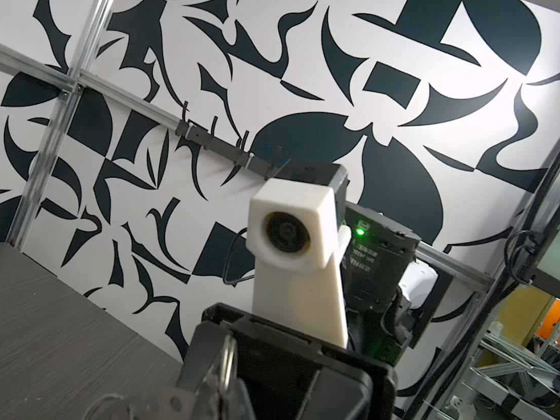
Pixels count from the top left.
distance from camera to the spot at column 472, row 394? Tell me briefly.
Looks like 0.737 m.
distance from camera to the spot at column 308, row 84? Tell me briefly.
Looks like 0.765 m.
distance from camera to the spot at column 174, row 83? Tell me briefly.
Looks like 0.783 m.
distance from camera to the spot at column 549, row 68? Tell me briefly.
Looks like 0.739 m.
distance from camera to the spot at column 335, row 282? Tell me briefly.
Looks like 0.169 m.
